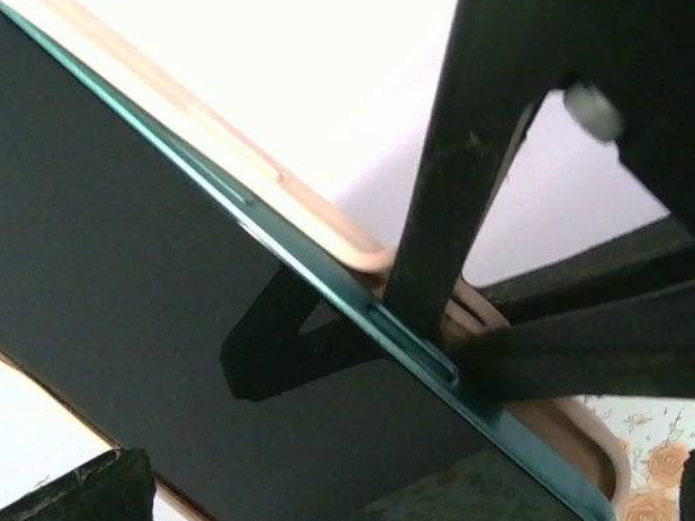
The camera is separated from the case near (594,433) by 97 millimeters.
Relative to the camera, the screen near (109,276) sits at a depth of 105 millimeters.
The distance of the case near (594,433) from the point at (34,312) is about 110 millimeters.
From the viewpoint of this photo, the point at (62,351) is 120 millimeters away.
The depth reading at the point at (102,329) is 113 millimeters.
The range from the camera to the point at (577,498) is 92 millimeters.
